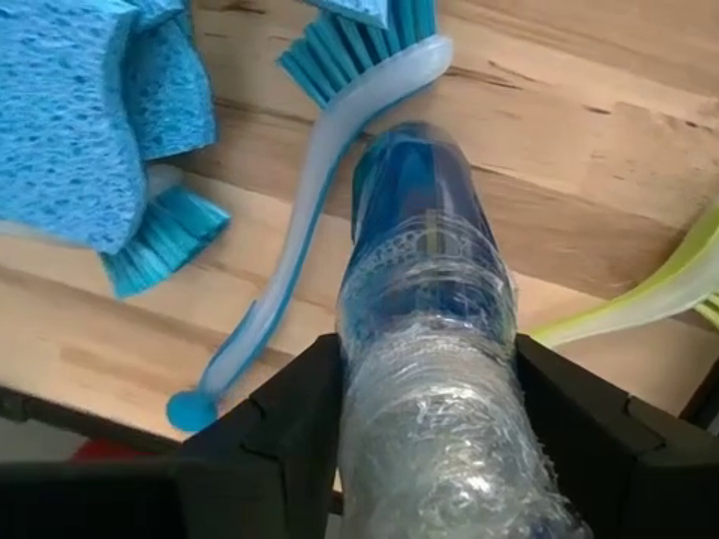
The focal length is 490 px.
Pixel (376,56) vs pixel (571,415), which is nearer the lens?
pixel (571,415)
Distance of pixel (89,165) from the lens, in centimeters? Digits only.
19.6
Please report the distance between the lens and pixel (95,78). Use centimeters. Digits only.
17.4
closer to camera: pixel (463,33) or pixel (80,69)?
pixel (80,69)
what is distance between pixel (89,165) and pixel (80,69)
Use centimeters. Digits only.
3.8
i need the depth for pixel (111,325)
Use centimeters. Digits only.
29.9
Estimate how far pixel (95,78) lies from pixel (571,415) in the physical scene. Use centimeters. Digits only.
18.5
